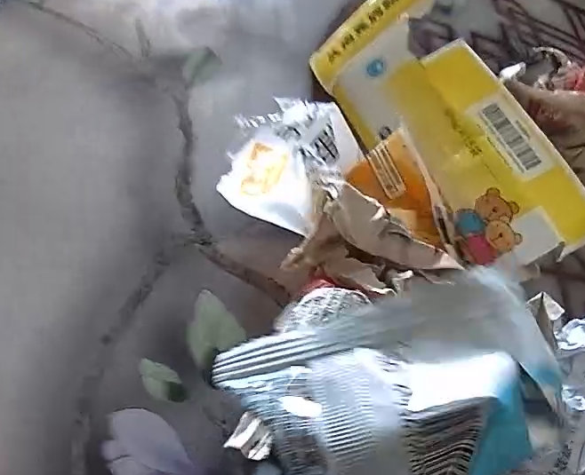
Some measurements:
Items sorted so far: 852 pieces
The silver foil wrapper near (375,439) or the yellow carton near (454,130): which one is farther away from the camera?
the yellow carton
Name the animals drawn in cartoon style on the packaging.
Teddy bears
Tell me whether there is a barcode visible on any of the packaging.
Yes, there is.
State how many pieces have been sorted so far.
852 pieces
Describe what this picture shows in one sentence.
A pile of discarded packaging, including a torn yellow box and shiny, crumpled wrappers, lies on a grey surface with a leaf and flower pattern.
